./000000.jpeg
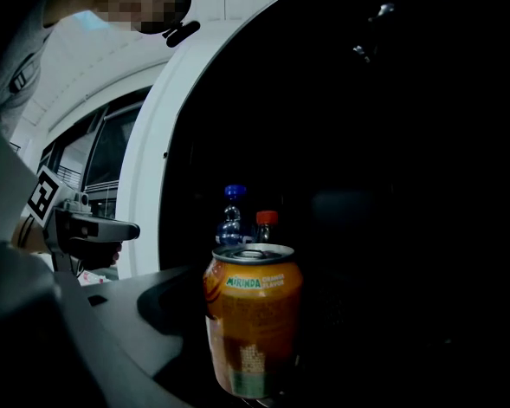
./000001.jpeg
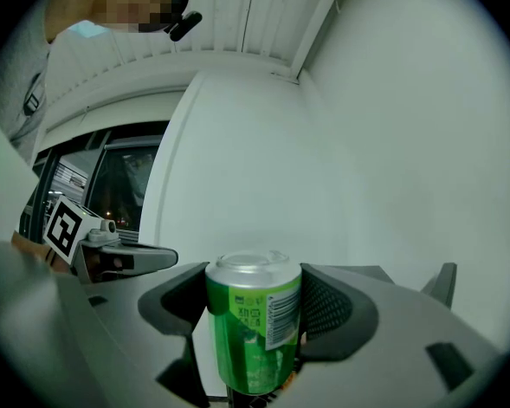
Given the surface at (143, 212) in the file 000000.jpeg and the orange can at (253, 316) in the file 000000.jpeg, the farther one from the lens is the surface at (143, 212) in the file 000000.jpeg.
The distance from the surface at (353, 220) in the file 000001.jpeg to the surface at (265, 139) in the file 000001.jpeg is 677 millimeters.
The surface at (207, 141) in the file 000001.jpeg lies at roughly 697 millimeters from the camera.
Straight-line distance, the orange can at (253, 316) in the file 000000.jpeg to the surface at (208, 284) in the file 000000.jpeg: 31 millimeters.
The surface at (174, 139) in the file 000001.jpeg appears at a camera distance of 646 millimeters.
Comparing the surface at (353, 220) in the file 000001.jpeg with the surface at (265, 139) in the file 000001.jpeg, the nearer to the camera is the surface at (353, 220) in the file 000001.jpeg.
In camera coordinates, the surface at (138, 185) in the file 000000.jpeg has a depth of 467 millimeters.
